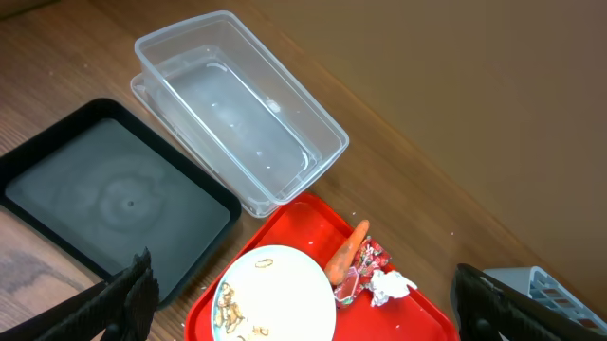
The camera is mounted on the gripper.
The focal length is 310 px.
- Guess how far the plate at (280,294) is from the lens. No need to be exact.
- 46 cm.
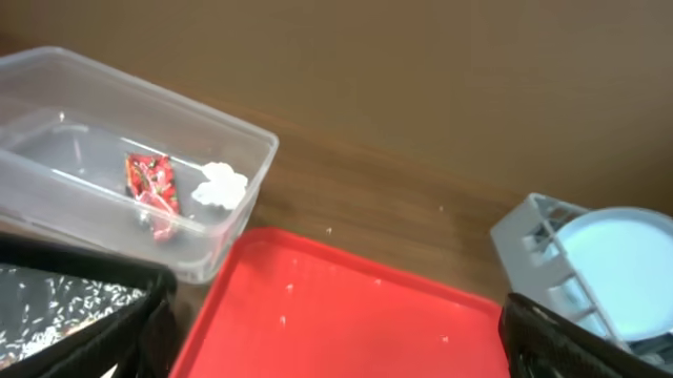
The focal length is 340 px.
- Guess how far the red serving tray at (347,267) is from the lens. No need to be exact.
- 45 cm.
